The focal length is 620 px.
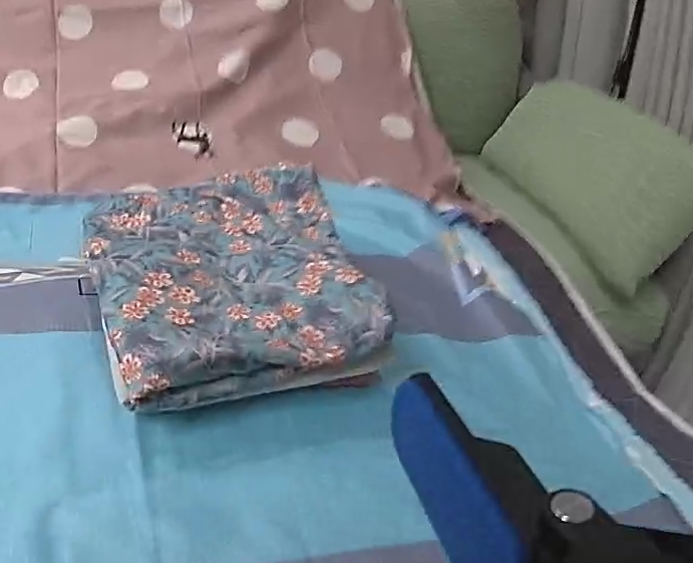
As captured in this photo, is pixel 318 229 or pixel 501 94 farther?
pixel 501 94

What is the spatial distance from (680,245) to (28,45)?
4.397 ft

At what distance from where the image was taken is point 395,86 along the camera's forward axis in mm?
1259

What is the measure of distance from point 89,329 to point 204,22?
2.857 ft

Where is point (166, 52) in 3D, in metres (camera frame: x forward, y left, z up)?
(1.101, 0.337, 0.445)

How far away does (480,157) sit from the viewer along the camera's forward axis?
1362mm

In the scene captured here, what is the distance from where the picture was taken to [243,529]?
34.8cm

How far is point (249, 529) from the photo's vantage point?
34.9cm

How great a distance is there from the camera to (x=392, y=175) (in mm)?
1105

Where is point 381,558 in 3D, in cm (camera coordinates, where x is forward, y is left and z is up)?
(34.7, -3.0, -16.6)

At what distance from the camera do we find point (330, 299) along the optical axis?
19.13 inches

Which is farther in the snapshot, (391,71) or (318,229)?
(391,71)

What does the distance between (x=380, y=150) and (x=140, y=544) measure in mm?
928

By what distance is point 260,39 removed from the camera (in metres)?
1.156

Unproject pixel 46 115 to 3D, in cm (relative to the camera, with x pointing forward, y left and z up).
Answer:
(92.6, 50.1, 28.0)

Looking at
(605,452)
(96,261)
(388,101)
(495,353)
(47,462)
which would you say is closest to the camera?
(47,462)

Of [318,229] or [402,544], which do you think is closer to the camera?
[402,544]

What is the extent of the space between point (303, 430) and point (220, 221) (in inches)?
8.30

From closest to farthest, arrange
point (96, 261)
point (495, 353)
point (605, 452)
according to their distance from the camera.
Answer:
point (96, 261) → point (605, 452) → point (495, 353)

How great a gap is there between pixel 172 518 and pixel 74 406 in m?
0.119

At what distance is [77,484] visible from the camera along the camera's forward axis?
34.1cm

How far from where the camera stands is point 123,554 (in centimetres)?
31.0

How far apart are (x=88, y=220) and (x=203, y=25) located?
0.762 meters
